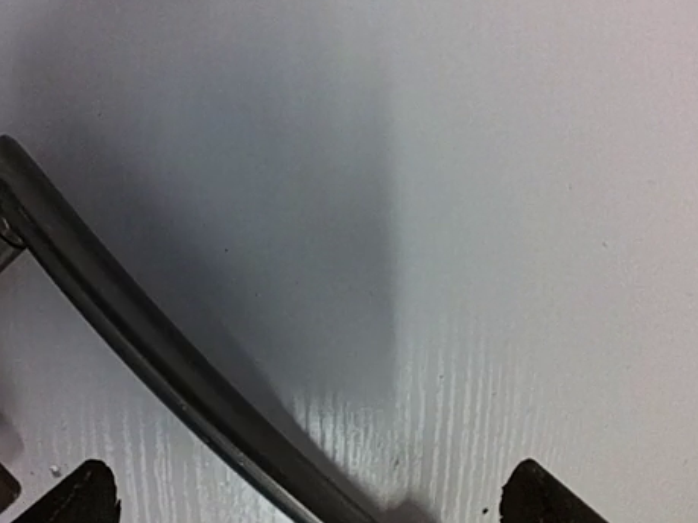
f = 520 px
Depth reading at the spot at pixel (660,183)? Reply in plain English.
Answer: It's 7.0 inches away.
Estimate the camera's range to the spot at pixel (309,505). Reply in plain English.
Answer: Looks like 5.3 inches.
How far does the pipe at pixel (146,344) sit from the spot at pixel (662,75)? Reply in plain English.
Answer: Approximately 8.2 inches.
